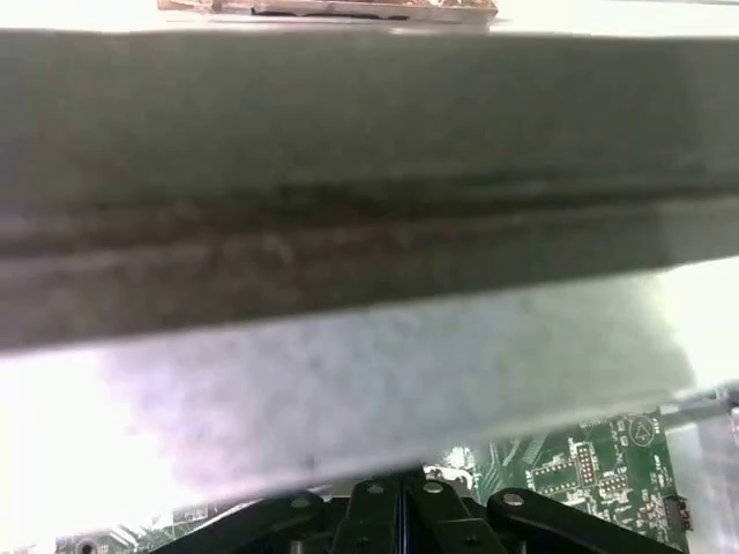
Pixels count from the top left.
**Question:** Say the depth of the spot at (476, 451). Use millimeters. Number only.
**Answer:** 174

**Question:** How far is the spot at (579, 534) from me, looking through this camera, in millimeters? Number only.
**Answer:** 90

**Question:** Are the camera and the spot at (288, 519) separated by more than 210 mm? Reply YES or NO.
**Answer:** NO

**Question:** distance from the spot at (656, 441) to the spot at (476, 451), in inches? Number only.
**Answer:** 3.3

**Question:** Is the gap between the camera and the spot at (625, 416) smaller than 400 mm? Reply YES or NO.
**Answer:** YES

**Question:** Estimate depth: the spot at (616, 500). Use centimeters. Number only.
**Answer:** 18.4

